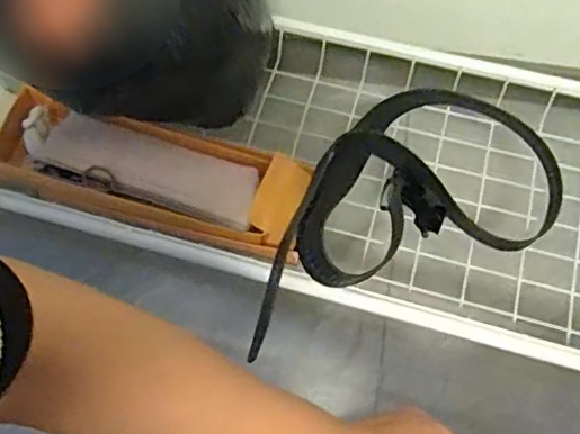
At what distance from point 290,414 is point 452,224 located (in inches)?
13.37

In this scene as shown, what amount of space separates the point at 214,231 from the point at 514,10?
1.849ft

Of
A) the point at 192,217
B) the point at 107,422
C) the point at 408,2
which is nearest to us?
the point at 107,422

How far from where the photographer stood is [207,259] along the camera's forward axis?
24.89 inches

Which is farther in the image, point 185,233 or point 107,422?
point 185,233

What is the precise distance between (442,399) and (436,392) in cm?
1.1

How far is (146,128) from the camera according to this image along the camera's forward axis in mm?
655

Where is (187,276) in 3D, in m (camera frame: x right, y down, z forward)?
(-0.121, 0.070, 0.783)

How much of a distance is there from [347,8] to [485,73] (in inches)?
9.32

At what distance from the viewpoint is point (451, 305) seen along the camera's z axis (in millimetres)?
642

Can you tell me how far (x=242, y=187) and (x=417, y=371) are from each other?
0.322 m

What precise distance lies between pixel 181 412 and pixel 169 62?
364mm

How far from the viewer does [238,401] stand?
37.5cm

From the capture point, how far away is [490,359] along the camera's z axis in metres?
0.775

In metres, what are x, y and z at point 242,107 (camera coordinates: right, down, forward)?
(-0.051, -0.117, 0.707)

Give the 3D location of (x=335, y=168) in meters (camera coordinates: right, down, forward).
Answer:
(0.046, -0.050, 0.678)

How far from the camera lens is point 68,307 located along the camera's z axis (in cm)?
33.5

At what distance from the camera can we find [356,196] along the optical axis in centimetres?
68.7

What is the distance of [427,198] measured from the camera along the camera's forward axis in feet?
2.142

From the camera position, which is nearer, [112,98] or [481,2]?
[112,98]

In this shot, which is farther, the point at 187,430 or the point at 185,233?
the point at 185,233

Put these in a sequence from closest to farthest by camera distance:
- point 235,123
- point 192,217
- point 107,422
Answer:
point 107,422, point 192,217, point 235,123

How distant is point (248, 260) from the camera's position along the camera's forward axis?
0.624 meters
